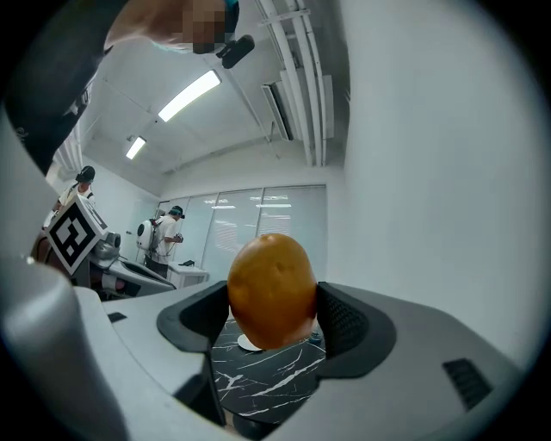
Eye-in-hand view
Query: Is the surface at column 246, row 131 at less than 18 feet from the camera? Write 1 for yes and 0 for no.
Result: 1
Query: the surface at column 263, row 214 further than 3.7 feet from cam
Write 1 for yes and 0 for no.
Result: 1
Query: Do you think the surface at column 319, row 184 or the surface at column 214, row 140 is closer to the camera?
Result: the surface at column 319, row 184
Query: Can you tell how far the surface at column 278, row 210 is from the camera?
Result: ~6.8 feet
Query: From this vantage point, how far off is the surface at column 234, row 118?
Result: ~6.5 feet
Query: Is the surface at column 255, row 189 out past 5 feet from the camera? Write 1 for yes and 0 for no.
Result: 1
